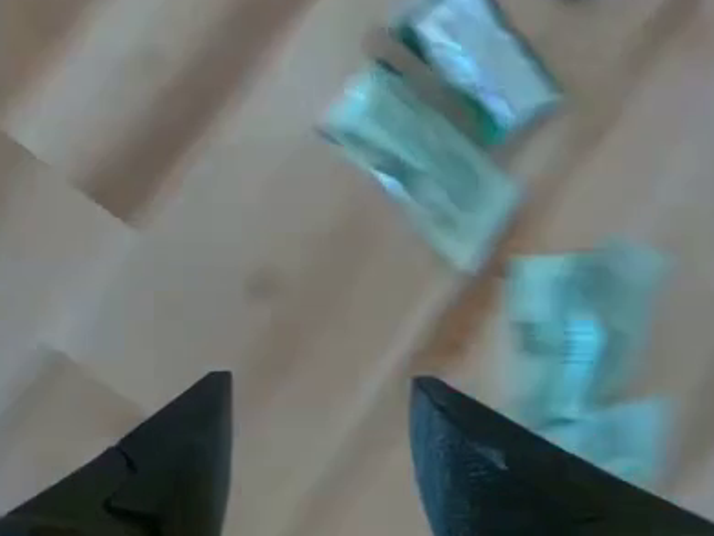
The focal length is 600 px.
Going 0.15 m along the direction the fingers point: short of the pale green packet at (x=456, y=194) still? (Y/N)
N

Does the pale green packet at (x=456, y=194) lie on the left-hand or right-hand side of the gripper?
Right

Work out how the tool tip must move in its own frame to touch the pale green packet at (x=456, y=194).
Right 0.046 m; up 0.024 m; forward 0.089 m

